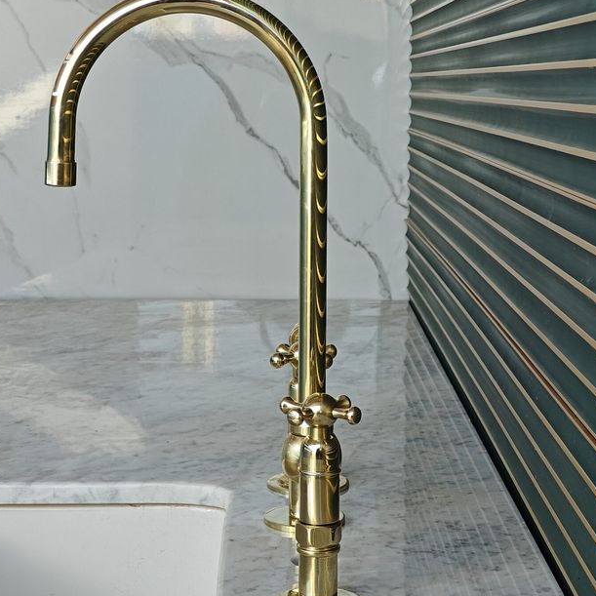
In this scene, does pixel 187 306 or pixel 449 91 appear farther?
pixel 187 306

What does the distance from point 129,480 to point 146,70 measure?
3.62 feet

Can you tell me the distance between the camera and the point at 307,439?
73 cm

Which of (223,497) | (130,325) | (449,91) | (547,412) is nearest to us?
(547,412)

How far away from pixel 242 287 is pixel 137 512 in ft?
3.32

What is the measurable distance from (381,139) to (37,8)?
0.68 meters

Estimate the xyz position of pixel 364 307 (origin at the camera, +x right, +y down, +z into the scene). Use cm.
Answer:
(12, 2, 194)

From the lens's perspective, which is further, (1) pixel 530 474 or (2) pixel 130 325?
(2) pixel 130 325

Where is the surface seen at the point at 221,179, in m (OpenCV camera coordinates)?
(-0.14, -0.22, 1.98)

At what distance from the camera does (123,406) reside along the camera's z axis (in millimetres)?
1296

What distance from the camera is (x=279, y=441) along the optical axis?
115cm

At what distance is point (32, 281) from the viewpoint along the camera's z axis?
2006 millimetres

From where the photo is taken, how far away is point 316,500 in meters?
0.72

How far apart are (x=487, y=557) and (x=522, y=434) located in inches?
5.4

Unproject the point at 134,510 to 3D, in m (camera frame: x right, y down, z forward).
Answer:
(-0.16, 0.21, 1.02)

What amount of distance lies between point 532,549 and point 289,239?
1194 millimetres

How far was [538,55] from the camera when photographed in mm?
890

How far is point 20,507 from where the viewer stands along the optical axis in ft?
3.35

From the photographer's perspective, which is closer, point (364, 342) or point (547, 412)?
point (547, 412)

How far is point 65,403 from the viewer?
1.31 metres

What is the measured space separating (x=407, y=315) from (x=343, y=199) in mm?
270

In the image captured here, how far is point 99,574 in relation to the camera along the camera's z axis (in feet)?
3.39

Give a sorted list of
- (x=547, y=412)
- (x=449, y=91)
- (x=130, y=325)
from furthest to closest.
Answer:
(x=130, y=325) → (x=449, y=91) → (x=547, y=412)
